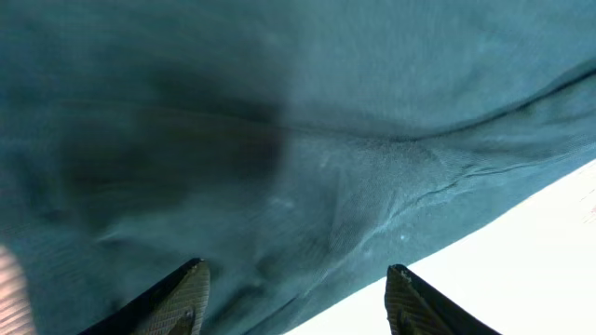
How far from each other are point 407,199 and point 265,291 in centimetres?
8.5

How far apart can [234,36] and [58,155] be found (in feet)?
0.263

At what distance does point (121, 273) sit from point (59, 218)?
3.4 centimetres

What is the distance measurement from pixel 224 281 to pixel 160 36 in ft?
0.355

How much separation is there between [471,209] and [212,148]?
14.0 centimetres

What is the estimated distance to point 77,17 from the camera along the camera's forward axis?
102 mm

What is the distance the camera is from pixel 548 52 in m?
0.146

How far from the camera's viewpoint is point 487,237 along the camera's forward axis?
0.566 feet

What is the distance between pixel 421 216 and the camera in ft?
0.528

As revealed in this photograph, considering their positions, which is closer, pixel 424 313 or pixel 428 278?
pixel 424 313

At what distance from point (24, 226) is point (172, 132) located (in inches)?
2.67

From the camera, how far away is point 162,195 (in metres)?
0.125

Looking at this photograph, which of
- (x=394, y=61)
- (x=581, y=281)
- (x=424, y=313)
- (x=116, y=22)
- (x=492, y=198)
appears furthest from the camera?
(x=581, y=281)

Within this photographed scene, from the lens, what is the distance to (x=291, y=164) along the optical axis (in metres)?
0.135

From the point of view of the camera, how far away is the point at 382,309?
171 mm

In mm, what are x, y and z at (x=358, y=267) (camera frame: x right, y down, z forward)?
(32, 53, 162)

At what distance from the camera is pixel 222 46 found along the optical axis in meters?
0.114

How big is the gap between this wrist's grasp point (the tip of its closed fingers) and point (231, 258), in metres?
0.055

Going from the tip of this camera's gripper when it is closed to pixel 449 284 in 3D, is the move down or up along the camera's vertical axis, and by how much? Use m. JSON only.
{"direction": "down", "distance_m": 0.035}

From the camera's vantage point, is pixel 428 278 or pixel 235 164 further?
pixel 428 278

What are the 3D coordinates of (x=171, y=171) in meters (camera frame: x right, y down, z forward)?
(-0.052, 0.001, 0.124)

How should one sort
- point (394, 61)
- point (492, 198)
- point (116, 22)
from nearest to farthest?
1. point (116, 22)
2. point (394, 61)
3. point (492, 198)

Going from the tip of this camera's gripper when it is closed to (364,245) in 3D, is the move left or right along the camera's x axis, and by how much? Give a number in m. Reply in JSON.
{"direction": "right", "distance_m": 0.035}

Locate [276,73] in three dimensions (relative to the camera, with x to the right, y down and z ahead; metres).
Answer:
(-0.009, -0.038, 0.121)

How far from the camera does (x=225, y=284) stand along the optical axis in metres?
0.144

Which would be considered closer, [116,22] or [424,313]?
[424,313]

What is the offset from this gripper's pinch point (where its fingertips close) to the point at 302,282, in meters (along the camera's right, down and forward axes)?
(0.003, 0.024, 0.058)
